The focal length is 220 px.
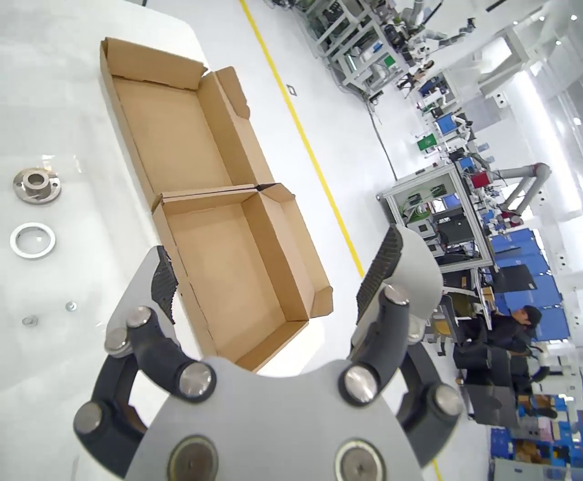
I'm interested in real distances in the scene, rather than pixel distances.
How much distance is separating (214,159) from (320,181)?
1.75 meters

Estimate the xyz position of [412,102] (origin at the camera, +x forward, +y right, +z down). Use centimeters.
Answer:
(582.6, 366.5, -354.8)

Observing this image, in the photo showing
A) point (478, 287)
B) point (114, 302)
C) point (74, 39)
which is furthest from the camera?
point (478, 287)

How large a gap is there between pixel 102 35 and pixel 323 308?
2.548ft

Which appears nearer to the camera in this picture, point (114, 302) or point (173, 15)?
point (114, 302)

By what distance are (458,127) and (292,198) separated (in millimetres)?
6718

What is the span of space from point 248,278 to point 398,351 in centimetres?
44.2

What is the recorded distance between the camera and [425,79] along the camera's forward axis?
5036 mm

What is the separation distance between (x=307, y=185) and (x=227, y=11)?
73.05 inches

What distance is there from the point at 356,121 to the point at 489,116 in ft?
12.74

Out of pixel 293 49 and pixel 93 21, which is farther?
pixel 293 49

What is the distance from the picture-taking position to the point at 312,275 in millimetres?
693

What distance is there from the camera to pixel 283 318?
1.706ft

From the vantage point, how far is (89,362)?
286 mm

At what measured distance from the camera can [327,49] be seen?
3.46 metres

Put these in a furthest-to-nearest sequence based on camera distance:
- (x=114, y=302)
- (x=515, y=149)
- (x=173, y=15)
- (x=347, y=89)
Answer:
(x=515, y=149) → (x=347, y=89) → (x=173, y=15) → (x=114, y=302)

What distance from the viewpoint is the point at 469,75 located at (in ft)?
14.75

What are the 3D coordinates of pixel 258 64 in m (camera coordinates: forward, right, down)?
(2.061, -0.211, -1.590)

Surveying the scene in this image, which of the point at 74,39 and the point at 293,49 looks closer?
the point at 74,39

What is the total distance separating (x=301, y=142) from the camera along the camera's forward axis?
7.055 feet

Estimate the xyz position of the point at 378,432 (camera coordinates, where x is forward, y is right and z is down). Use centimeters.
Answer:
(4.8, 2.3, 4.7)

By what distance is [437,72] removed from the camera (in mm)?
4765

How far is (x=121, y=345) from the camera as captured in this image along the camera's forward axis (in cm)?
7.4
